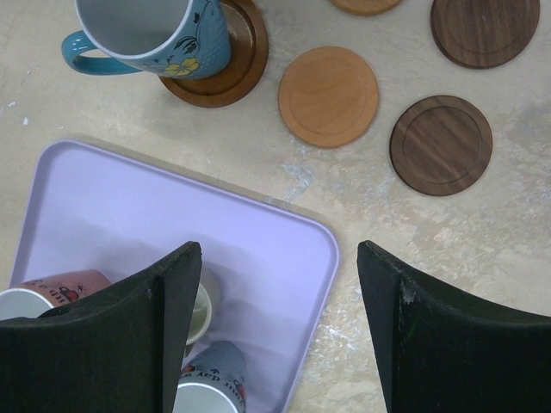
I need to center on the blue flowered cup at (125, 30). Shift left or right? -> left
How far does the arm still need to advance before the fingertips are even with the blue flowered cup at (125, 30) in cm? No need to be exact. -> approx. 16 cm
